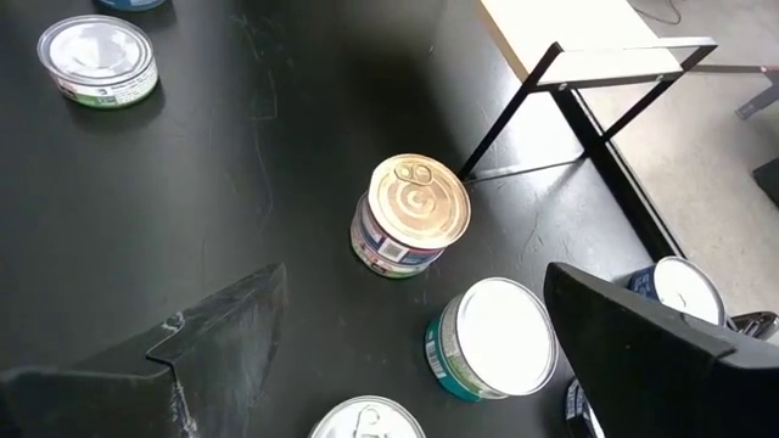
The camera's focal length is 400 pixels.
**Please say distance from gripper finger tip until the blue-and-white can located at (672, 281).
A: 88.9 cm
B: 190.6 cm
C: 19.3 cm
D: 41.4 cm**
D

**Looking at the image, how far left or right of the fingertips is the silver tin located at (369, 415)?
A: 2.4 cm left
B: 2.4 cm right**
A

**Tell me how much farther the gripper must advance to line up with the silver tin located at (369, 415).
A: 11.0 cm
B: 5.6 cm**
A

